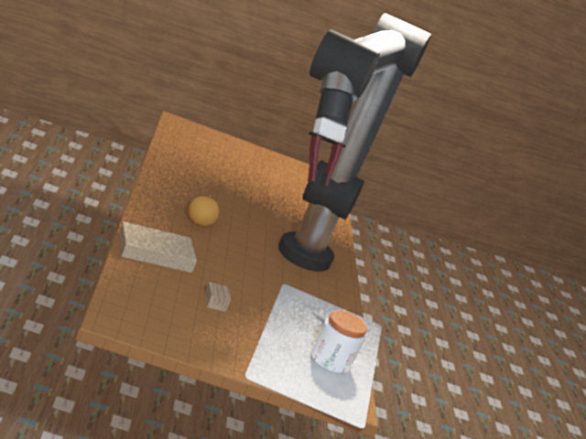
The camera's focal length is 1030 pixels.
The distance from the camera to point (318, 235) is 2.51 m.
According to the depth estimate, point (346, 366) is 2.11 m from the camera.
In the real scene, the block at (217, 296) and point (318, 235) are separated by 0.43 m, point to point.
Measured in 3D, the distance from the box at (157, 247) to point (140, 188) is 0.36 m.
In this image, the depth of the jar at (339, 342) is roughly 2.08 m.
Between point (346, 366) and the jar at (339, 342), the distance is 0.06 m.
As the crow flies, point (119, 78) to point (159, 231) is 2.37 m.
